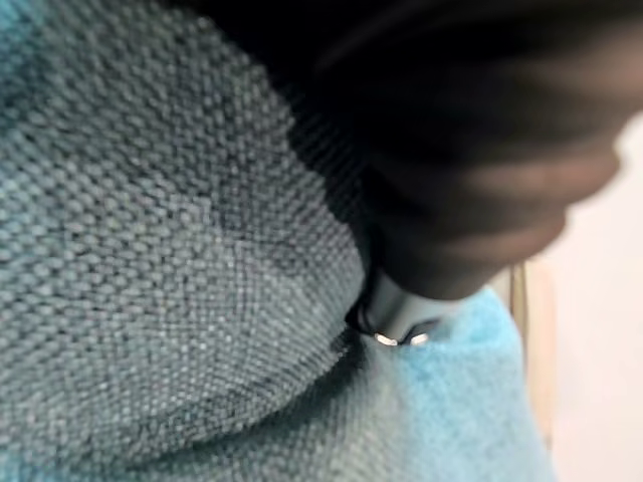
### What distance separates pixel column 174, row 177 from the camera?
~6.3 cm

### Depth estimate for pixel column 286, row 211, please.
~6.9 cm

### How far off is pixel column 444, row 275 from whoever took this picture?
~7.0 cm

### Pixel column 457, row 386 or pixel column 115, row 179: which one is farther away from the camera?
Pixel column 457, row 386

